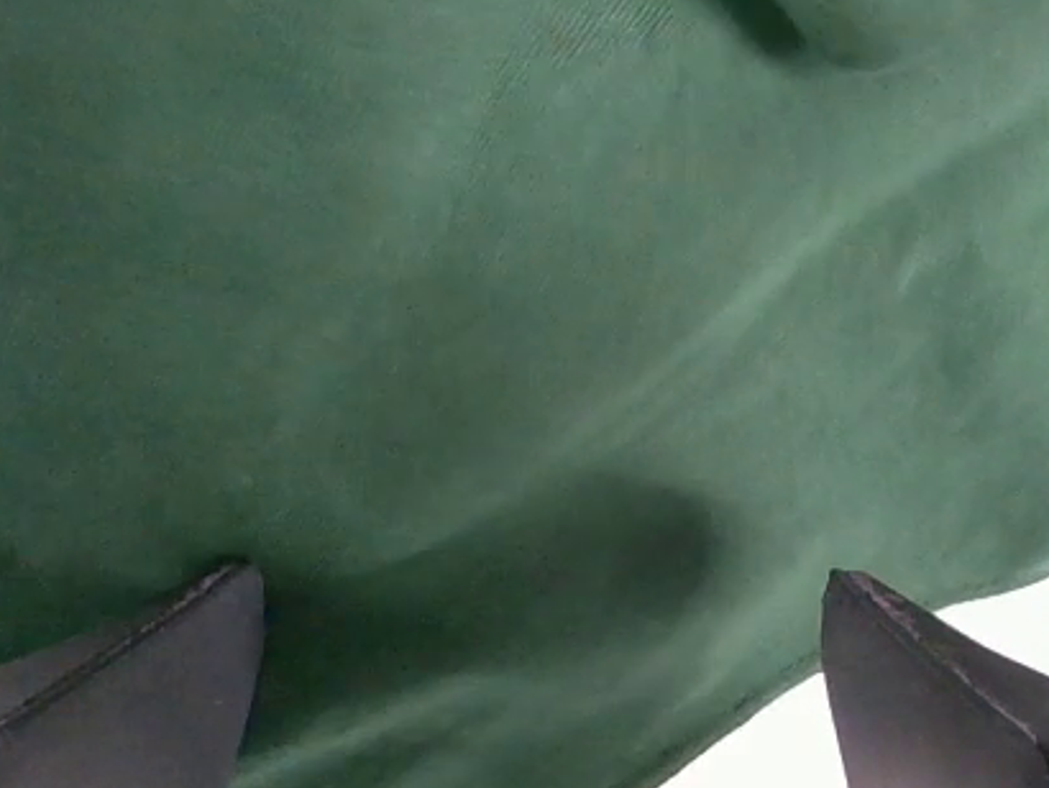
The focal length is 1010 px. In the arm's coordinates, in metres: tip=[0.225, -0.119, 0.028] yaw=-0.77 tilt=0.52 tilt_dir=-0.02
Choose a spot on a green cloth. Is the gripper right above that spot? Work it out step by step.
Green cloth: at (543, 252)
Spot straight below the gripper: (507, 545)
Gap right in the image: about 0.005 m
Gap up in the image: about 0.049 m
Image right, in the arm's axes = (cos(yaw), sin(yaw)) = (cos(-0.77), sin(-0.77)) = (0.718, -0.696)
Image up, in the arm's axes = (-sin(yaw), cos(yaw)) = (0.696, 0.718)
Move = gap right * image right + gap up * image up = 0.005 * (0.718, -0.696) + 0.049 * (0.696, 0.718) = (0.038, 0.032) m
Target = tip + move = (0.225, -0.119) + (0.038, 0.032) = (0.263, -0.087) m
Distance to move = sqrt(0.038^2 + 0.032^2) = 0.050 m
Lined up (within 0.02 m)? 0.050 >= 0.02, so no
